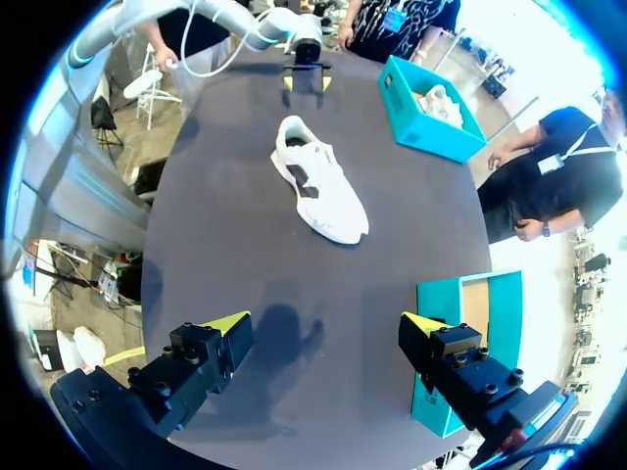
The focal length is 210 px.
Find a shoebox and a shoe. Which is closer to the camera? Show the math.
Shoebox: pixel (404, 80), depth ~ 45.1 cm
Shoe: pixel (329, 206), depth ~ 39.8 cm
Compare the depths: 39.8 < 45.1
Closer: shoe
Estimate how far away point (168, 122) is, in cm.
121.0
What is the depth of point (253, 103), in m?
0.489
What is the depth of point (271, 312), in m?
0.374
